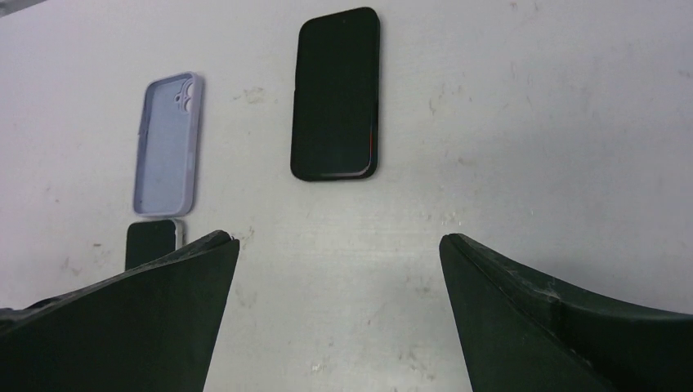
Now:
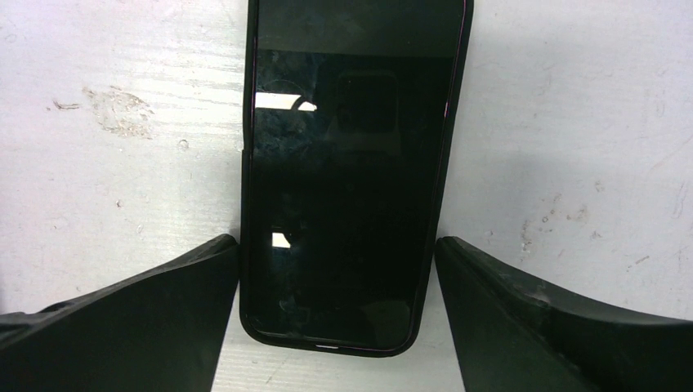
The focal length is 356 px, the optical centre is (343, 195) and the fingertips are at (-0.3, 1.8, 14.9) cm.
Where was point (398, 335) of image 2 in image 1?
[364, 161]
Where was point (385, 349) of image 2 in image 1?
[358, 172]
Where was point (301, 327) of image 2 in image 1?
[318, 169]
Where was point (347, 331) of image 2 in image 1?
[339, 166]
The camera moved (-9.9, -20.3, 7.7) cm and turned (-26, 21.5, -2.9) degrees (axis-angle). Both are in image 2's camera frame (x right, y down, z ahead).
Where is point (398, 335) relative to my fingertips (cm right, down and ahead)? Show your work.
Match in image 1: (364, 161)
Lens distortion: small
Without the rotation = (364, 161) rotated by (26, -21.5, 2.9) degrees = (222, -35)
Parallax in y = -35 − 335 = -370 px
Pixels from centre = -35 − 195 = -230 px
Depth = (focal length × move down − pixels from centre × move ahead) / parallax = (356 × (-20.3) − (-230) × 7.7) / (-370) = (-7226.8 − (-1771)) / (-370) = -5455.8 / (-370) = 14.7 cm
Right of the camera = (x − centre x) × depth / focal length = (398 − 343) × 14.7 / 356 = 2.3 cm
Down from the camera = (y − centre y) × depth / focal length = (335 − 195) × 14.7 / 356 = 5.8 cm
Offset = (right, down, depth) − fingertips = (2.3, 5.8, 14.7) − (-0.3, 1.8, 14.9) = (2.6, 4.0, -0.2) cm
Between the fingers? no
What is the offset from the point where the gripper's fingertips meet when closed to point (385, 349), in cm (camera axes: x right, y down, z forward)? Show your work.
Match in image 1: (358, 172)
Lens distortion: small
Without the rotation = (358, 172) rotated by (26, -21.5, 2.9) degrees = (215, -21)
Parallax in y = -21 − 349 = -370 px
Pixels from centre = -21 − 195 = -216 px
Depth = (focal length × move down − pixels from centre × move ahead) / parallax = (356 × (-20.3) − (-216) × 7.7) / (-370) = (-7226.8 − (-1663.2)) / (-370) = -5563.6 / (-370) = 15.0 cm
Right of the camera = (x − centre x) × depth / focal length = (385 − 343) × 15.0 / 356 = 1.8 cm
Down from the camera = (y − centre y) × depth / focal length = (349 − 195) × 15.0 / 356 = 6.5 cm
Offset = (right, down, depth) − fingertips = (1.8, 6.5, 15.0) − (-0.3, 1.8, 14.9) = (2.1, 4.7, 0.1) cm
Between the fingers? no
